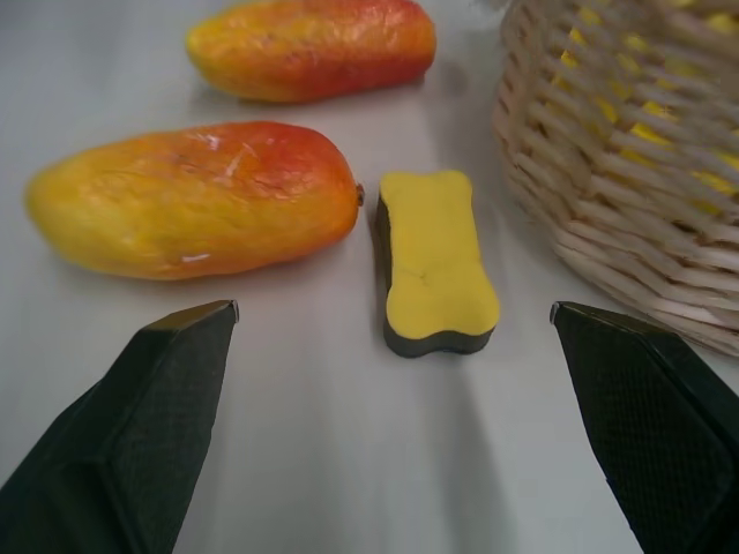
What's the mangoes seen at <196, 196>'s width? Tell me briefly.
Around 5.0 centimeters across.
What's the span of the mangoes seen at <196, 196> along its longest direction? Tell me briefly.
Somewhere around 10.6 centimeters.
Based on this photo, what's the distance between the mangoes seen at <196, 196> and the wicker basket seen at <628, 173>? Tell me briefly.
Best guess: 13.4 centimeters.
